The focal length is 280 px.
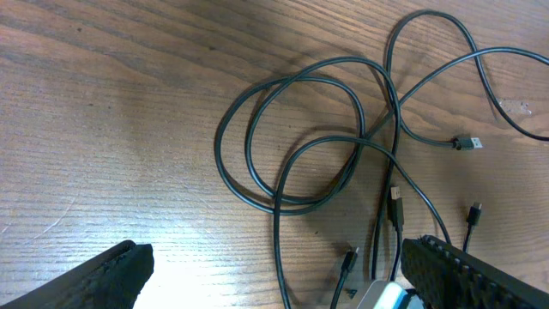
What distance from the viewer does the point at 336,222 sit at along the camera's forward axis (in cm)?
25.7

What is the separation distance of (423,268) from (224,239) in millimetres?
159

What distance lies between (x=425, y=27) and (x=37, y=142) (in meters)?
0.356

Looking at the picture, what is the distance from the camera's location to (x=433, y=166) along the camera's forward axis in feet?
1.002

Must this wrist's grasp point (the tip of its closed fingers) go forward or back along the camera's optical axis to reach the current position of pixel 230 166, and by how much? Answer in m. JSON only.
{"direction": "forward", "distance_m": 0.121}

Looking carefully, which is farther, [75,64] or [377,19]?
[377,19]

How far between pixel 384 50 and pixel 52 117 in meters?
0.279

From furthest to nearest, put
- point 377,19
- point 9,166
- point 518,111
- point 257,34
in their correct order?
point 518,111, point 377,19, point 257,34, point 9,166

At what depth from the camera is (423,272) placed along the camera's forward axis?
0.086 meters

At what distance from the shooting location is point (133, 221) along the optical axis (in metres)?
0.191

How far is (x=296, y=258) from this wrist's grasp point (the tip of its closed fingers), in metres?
0.157

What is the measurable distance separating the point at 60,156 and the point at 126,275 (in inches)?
5.21

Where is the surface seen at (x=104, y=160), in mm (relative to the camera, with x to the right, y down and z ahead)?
(-114, 4, 183)

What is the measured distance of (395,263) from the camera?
28.2 centimetres

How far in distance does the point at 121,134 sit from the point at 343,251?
0.691 ft

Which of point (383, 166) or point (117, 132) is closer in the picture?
point (117, 132)

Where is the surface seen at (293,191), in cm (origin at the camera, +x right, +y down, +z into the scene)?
(1.5, 3.1, 23.9)

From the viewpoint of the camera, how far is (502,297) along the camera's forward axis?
0.060 m

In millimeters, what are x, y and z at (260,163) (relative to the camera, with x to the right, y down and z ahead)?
(-13, 7, 226)

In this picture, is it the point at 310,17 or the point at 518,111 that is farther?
the point at 518,111

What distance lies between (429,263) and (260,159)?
0.158 m

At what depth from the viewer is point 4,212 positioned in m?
0.164

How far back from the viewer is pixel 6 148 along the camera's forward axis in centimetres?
16.3

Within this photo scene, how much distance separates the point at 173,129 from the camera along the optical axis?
200 millimetres

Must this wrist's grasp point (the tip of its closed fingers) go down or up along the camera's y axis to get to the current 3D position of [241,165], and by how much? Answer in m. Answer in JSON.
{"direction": "up", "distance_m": 0.026}

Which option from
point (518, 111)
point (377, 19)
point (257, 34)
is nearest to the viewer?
point (257, 34)

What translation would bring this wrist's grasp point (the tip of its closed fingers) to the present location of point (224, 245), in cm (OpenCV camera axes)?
(-4.0, 3.7, 12.1)
